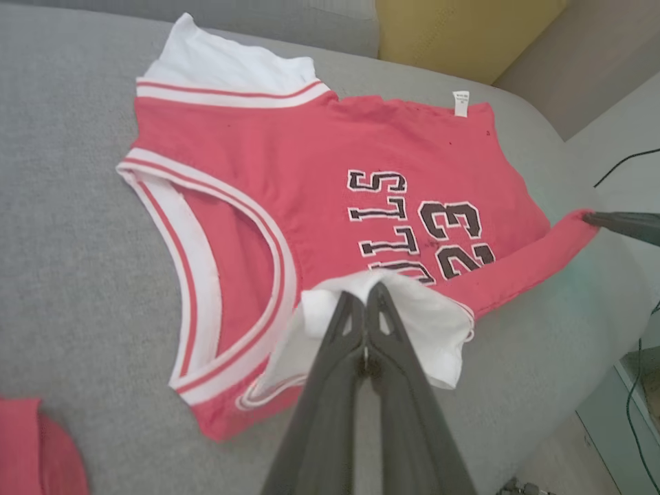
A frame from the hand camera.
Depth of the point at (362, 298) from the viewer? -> Around 9.5 centimetres.
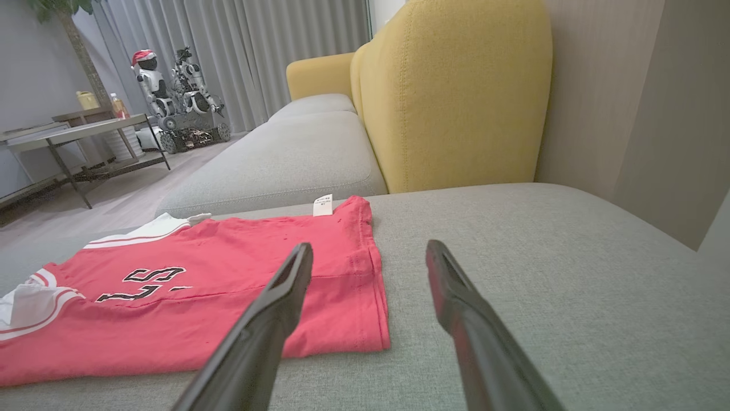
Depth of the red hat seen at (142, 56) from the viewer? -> Around 283.0 centimetres.
